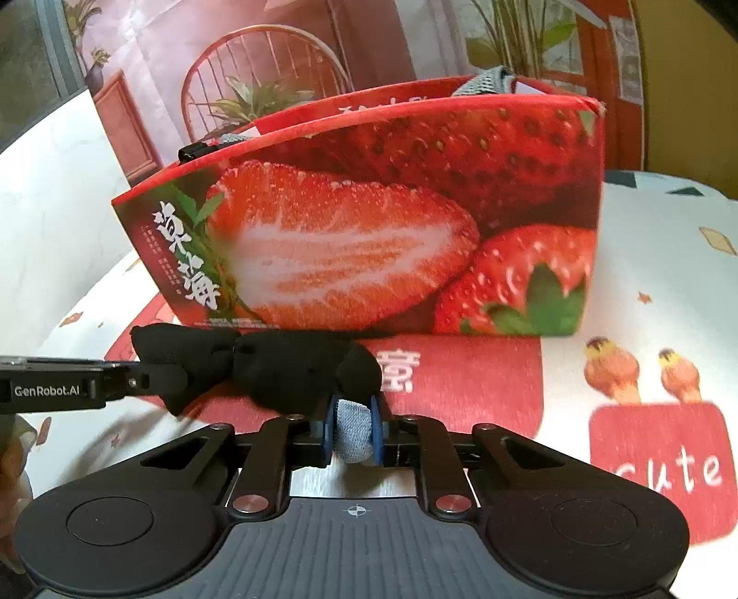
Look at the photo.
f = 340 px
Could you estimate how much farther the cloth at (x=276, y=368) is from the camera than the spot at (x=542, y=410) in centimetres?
3.3 cm
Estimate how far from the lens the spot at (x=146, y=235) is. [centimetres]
21.5 cm
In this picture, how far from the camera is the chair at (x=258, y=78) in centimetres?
52.6 cm
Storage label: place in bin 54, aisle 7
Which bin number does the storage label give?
Bin 54
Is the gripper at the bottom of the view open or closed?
Nearly closed, pinching fabric
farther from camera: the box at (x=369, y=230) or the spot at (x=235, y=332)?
the spot at (x=235, y=332)
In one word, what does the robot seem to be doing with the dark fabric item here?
Gripping
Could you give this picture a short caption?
Gripper holding dark fabric by strawberry box
